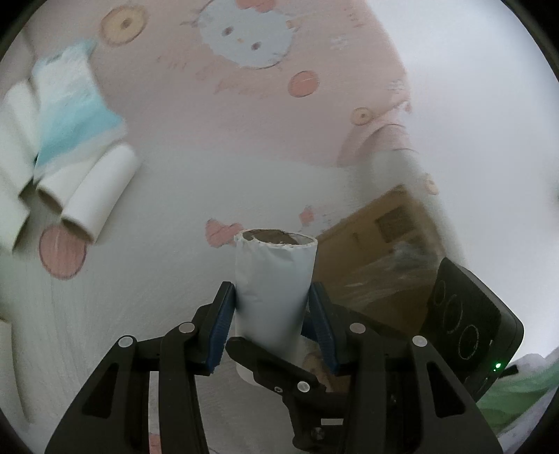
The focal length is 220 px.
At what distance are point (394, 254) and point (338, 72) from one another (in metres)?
0.417

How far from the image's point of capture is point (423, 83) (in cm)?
44.7

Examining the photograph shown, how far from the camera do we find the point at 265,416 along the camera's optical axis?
0.598 ft

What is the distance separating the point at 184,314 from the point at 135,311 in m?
0.053

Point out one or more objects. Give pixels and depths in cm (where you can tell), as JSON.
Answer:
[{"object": "white cardboard tube", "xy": [274, 285], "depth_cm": 10.6}, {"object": "blue-and-white packet", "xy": [70, 111]}, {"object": "patterned bedspread", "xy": [158, 245], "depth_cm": 20.7}, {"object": "cardboard box", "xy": [380, 250], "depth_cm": 20.6}]

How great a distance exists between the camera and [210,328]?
80mm

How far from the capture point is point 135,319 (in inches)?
6.20

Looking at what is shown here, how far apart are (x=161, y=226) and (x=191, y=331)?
6.96 inches

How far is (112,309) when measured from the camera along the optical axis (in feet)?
0.478

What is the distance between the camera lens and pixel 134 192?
0.208 metres

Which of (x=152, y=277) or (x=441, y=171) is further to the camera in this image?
(x=441, y=171)

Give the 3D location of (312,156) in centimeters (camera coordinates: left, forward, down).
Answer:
(-9.1, 50.6, -18.5)

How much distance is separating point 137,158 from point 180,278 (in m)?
0.140

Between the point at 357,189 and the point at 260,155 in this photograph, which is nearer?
the point at 260,155

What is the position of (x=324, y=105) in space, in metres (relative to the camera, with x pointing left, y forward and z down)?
(-0.114, 0.433, -0.295)

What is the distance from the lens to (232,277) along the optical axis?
25.3cm

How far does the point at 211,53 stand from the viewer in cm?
24.1

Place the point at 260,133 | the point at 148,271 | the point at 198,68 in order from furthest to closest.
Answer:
the point at 260,133
the point at 198,68
the point at 148,271
